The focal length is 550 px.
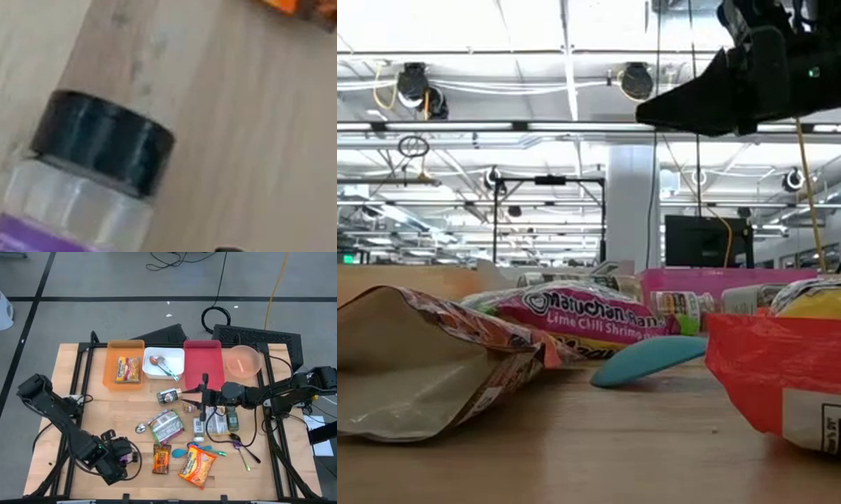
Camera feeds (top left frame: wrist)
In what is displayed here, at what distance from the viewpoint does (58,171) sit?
0.526 feet

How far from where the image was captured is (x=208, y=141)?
217mm

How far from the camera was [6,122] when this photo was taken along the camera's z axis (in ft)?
0.65

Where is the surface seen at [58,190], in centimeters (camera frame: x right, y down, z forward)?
(-3.3, 1.9, 15.9)

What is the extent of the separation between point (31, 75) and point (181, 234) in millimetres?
83

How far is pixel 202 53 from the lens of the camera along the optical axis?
21.8 centimetres

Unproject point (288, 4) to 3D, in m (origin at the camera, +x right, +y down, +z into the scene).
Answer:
(0.042, -0.044, 0.215)

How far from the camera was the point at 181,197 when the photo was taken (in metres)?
0.21

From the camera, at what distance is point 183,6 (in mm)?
218

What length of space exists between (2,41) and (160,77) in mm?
61

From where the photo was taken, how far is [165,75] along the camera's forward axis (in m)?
0.21

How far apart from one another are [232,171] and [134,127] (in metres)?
0.06

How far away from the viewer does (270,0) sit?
8.56 inches

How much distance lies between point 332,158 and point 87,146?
10.9cm

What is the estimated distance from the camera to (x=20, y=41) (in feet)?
0.66

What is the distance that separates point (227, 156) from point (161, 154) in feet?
0.16

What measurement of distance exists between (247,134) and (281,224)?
0.04 meters

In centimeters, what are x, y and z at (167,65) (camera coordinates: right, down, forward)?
(-0.2, -2.3, 21.5)
